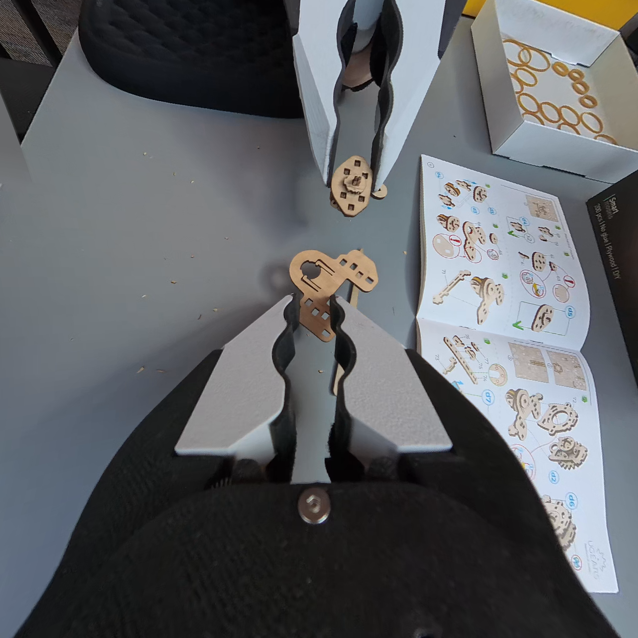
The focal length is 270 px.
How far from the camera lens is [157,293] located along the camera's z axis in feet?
0.527

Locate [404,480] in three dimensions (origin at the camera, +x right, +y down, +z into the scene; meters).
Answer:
(0.020, 0.038, 0.063)

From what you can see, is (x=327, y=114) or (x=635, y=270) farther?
(x=635, y=270)

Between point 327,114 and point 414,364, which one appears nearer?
point 414,364

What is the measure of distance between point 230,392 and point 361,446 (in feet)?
0.131

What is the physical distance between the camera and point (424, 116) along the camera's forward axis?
0.251 meters

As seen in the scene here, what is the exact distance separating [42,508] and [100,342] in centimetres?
7.9

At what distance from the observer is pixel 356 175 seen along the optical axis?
0.139m

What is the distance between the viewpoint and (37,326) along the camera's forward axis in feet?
0.469

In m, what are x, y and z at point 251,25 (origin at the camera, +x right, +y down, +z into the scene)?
(-0.053, -0.230, 0.209)

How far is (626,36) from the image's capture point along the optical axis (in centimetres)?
38.1

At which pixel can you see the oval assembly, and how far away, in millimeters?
(350, 188), 140 millimeters

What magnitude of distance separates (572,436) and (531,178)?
0.756ft

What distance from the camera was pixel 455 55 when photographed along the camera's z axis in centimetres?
28.7

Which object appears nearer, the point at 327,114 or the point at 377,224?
the point at 327,114

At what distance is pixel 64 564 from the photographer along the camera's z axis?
0.046 m

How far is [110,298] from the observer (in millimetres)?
154

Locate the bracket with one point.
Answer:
(331, 272)

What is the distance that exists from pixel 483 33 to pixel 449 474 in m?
0.426
